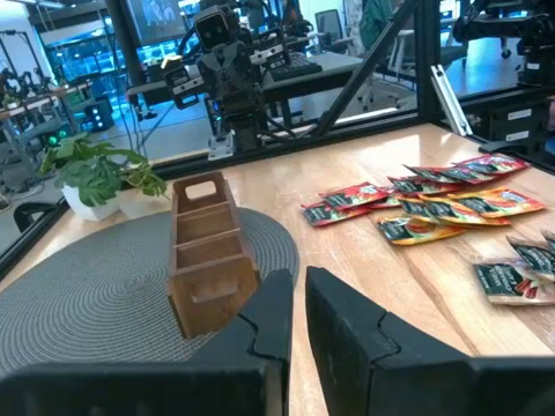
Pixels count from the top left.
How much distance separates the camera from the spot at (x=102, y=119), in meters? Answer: 4.039 meters.
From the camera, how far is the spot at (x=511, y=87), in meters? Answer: 0.760 meters.
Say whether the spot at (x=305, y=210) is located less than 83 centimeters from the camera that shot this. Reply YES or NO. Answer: YES.
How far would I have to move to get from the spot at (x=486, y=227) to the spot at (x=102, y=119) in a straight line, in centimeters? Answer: 436.4 centimeters.
